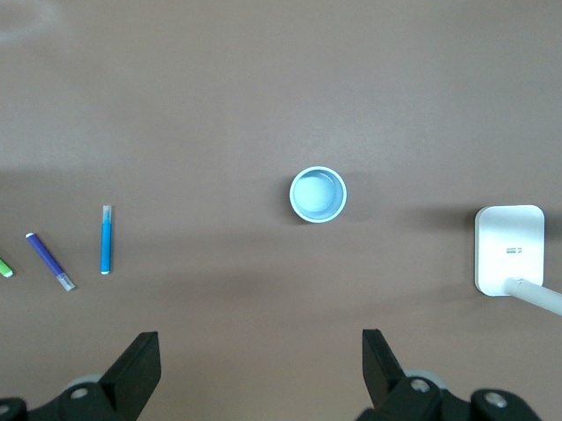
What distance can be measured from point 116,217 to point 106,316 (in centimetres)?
19.9

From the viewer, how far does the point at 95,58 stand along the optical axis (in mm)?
632

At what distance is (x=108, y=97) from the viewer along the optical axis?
638 mm

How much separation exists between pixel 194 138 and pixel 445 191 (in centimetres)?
47.8

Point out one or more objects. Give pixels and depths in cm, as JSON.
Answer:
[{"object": "blue cup", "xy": [317, 194], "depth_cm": 62.9}]

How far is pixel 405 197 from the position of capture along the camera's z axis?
2.102 ft

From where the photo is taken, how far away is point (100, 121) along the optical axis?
2.105ft

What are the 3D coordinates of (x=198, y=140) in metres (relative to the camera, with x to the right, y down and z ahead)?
(-0.153, -0.130, 0.640)

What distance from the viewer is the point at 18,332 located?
2.235ft

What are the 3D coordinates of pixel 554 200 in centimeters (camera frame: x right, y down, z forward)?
(51.2, -1.9, 63.3)

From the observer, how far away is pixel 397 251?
0.650m

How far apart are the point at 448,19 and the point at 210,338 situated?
2.442ft

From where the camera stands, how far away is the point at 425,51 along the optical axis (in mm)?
617

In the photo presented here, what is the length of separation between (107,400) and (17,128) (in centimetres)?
73.2

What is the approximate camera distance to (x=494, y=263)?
63.5 centimetres

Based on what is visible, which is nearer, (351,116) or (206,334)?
(351,116)
